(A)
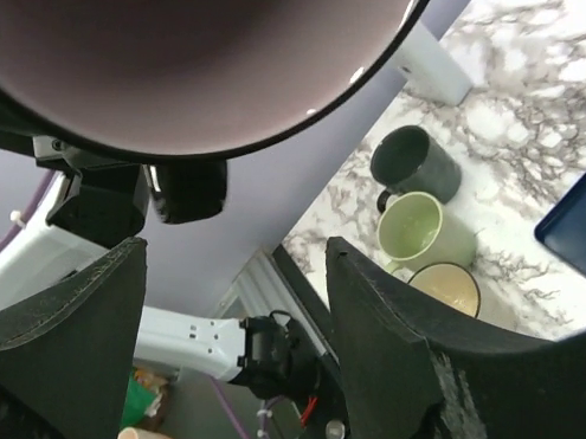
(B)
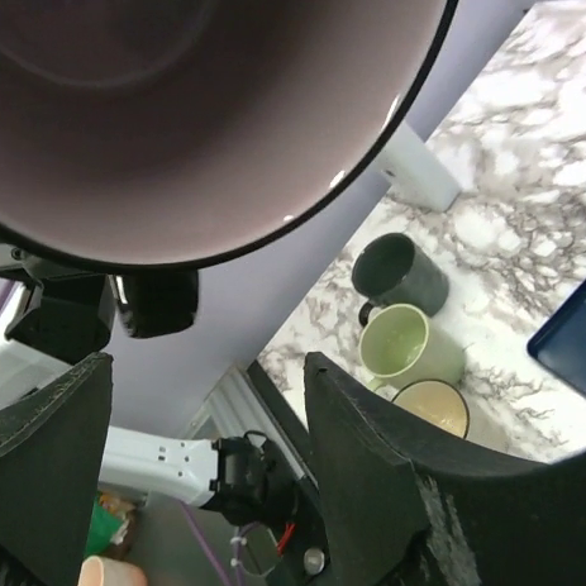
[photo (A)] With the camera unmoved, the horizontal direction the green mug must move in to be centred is left.
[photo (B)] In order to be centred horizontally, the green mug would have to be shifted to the left.
